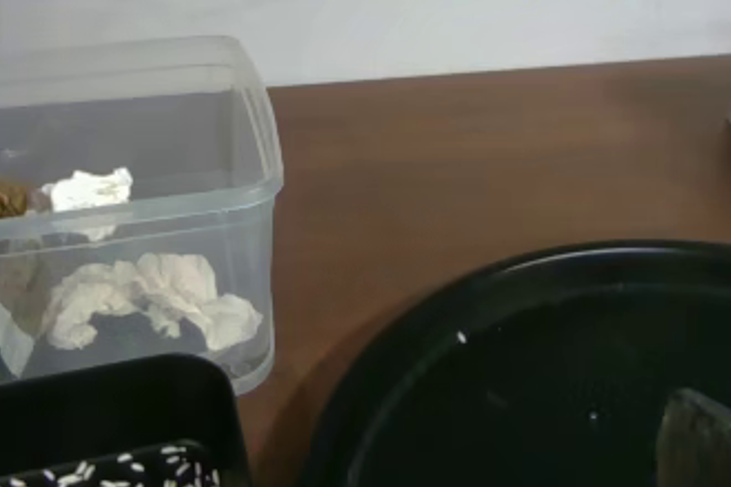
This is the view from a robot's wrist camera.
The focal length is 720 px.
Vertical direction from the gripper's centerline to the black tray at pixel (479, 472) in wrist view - Down
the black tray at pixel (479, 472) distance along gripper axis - 5.3 inches
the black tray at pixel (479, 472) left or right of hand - Right
